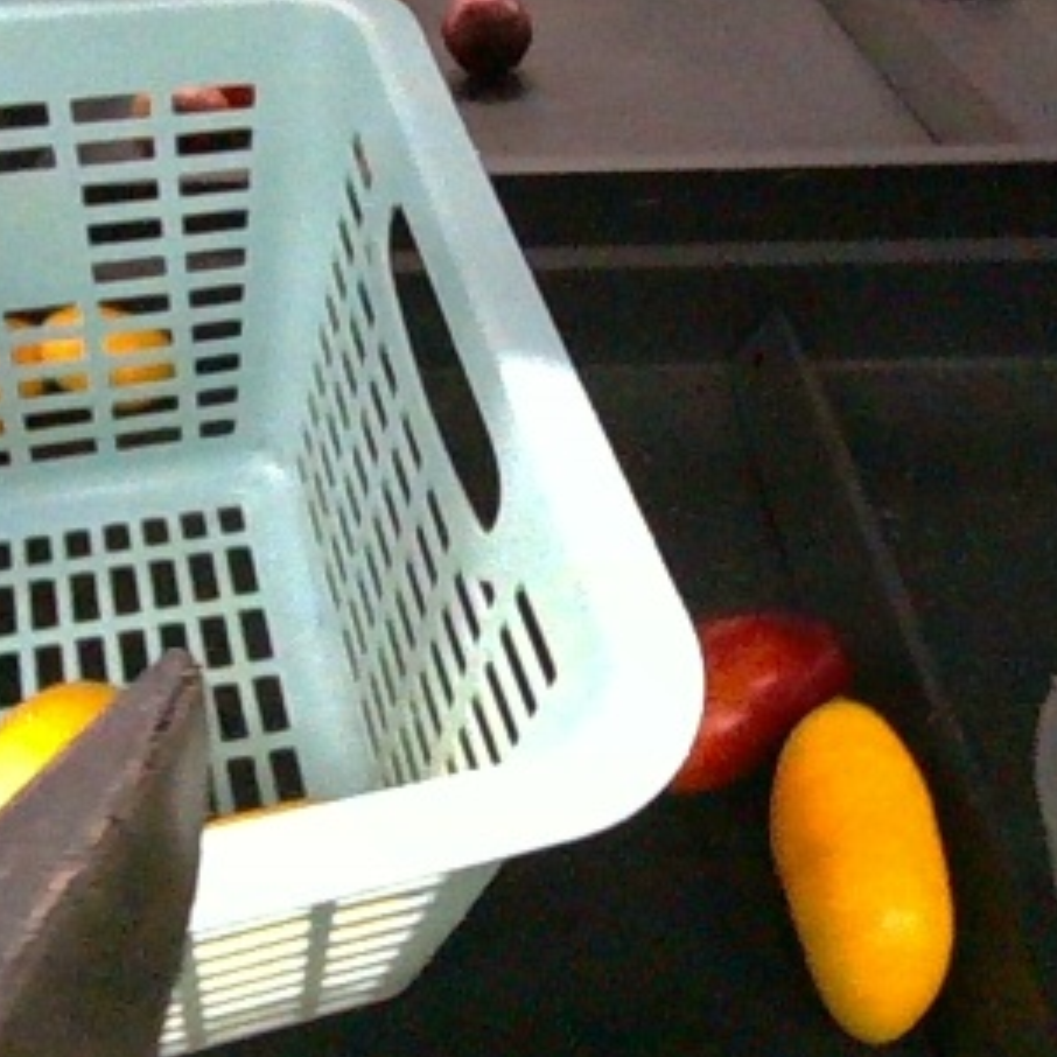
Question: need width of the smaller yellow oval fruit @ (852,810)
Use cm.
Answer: About 5.7 centimetres, judging by the image.

